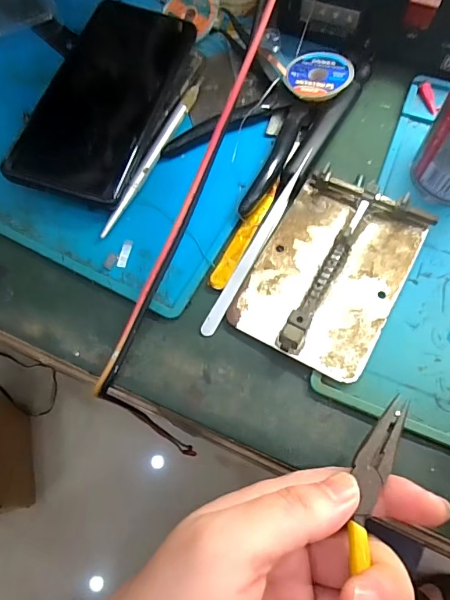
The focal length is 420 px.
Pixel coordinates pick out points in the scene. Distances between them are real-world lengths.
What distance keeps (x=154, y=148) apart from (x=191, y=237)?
72 mm

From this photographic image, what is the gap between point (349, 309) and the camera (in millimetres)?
234

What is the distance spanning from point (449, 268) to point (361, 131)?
0.12m

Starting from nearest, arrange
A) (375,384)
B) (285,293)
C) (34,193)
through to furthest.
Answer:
(375,384) → (285,293) → (34,193)

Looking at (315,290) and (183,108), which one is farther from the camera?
(183,108)

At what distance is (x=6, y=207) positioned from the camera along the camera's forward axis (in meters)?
0.27

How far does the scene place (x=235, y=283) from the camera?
24.4 cm

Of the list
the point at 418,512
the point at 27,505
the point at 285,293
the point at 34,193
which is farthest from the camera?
the point at 27,505

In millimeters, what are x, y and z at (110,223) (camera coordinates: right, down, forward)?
(-71, -47, 258)

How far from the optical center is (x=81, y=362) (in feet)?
0.77

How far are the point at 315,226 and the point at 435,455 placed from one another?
141 millimetres

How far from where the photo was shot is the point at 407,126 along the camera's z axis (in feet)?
0.95

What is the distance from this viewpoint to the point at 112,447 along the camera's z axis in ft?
3.35

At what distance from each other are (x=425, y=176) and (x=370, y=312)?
9.7 centimetres

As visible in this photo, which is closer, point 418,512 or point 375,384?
point 418,512

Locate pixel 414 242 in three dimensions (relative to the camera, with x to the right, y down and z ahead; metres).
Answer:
(0.112, -0.034, 0.248)

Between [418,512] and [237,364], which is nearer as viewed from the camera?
[418,512]

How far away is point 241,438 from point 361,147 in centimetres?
21.2

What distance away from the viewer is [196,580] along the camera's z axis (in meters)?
0.14

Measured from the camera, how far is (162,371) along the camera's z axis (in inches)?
9.03

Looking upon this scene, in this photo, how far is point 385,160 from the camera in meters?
0.28

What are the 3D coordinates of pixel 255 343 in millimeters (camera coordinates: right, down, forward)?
(17, 24, 232)

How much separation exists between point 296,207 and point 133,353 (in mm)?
134
